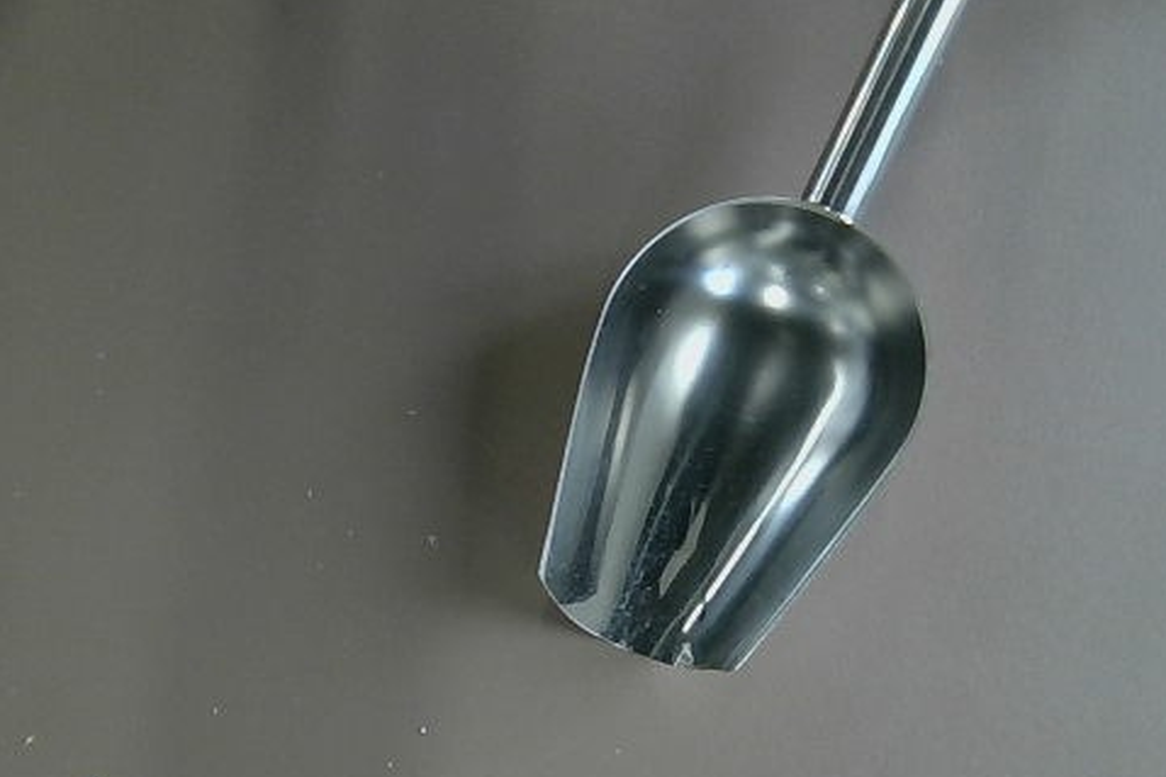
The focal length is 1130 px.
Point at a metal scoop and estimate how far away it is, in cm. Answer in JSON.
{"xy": [753, 381], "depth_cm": 34.7}
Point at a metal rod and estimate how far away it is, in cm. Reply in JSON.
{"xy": [877, 113], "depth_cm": 31.8}
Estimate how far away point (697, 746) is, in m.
0.374
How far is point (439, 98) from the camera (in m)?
0.368
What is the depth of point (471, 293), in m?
0.370
